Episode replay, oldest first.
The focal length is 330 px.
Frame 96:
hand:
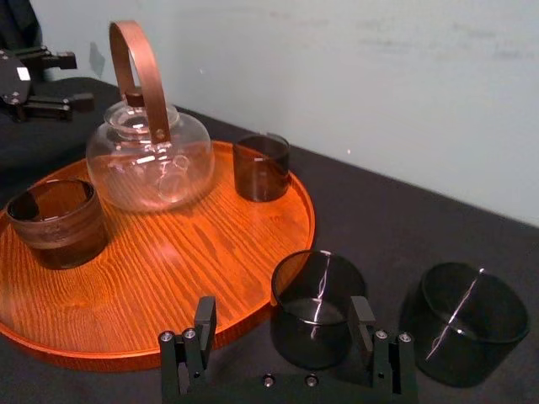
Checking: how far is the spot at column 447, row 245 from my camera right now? ~34 centimetres
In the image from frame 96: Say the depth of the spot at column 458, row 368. ~21 centimetres
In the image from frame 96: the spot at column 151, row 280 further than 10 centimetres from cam Yes
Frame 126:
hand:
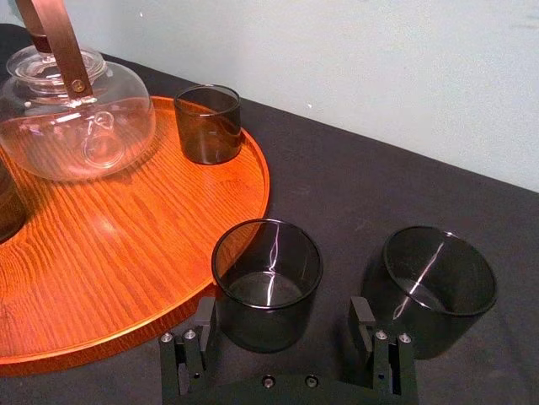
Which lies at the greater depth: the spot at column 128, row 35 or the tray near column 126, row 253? The spot at column 128, row 35
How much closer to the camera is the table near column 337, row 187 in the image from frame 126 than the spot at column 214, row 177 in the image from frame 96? 10 centimetres
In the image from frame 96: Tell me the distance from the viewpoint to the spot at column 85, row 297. ~28 centimetres
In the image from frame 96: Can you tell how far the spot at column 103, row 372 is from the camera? ~23 centimetres
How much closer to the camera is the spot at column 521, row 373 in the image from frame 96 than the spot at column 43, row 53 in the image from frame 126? 6 centimetres
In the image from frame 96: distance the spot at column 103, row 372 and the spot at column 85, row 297 ~8 centimetres
